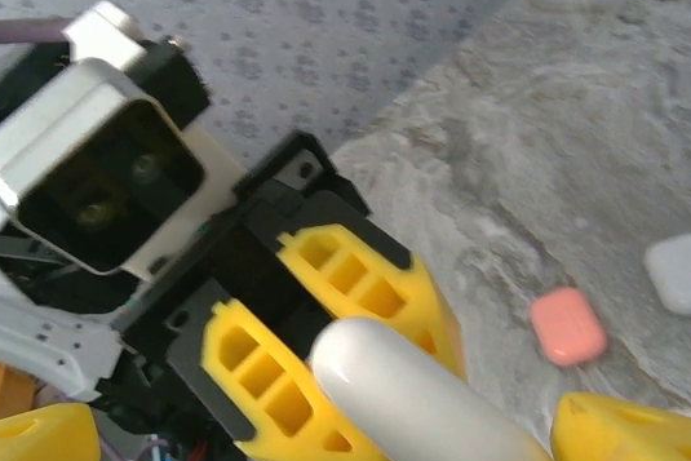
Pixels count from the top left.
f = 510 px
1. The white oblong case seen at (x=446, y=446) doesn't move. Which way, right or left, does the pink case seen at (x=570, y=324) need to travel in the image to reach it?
left
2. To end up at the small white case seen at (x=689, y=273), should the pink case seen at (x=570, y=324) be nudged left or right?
right
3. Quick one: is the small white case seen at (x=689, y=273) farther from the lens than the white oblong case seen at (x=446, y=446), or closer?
farther
